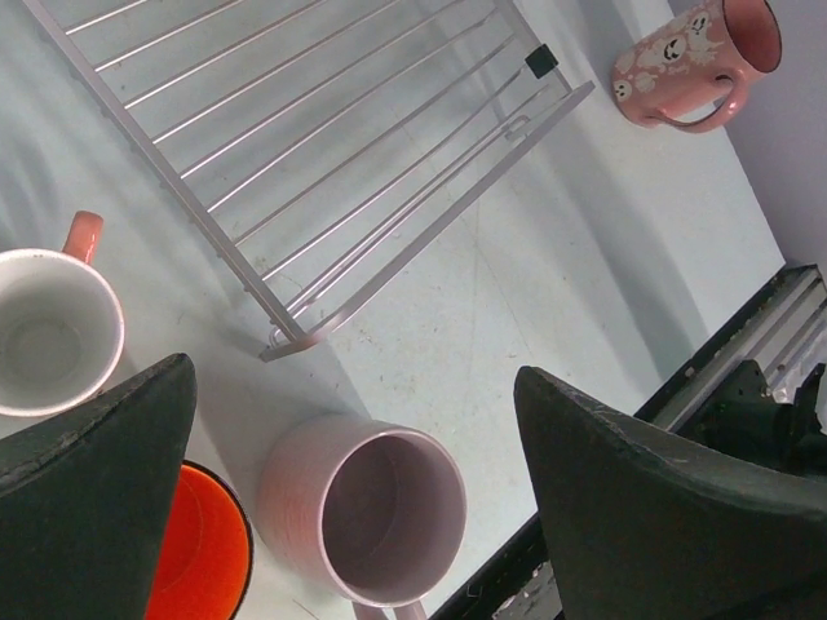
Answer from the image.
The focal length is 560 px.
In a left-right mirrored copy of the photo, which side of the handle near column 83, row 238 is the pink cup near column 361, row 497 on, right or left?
left
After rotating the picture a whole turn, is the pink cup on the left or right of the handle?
right
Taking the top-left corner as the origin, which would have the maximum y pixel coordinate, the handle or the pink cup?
the pink cup
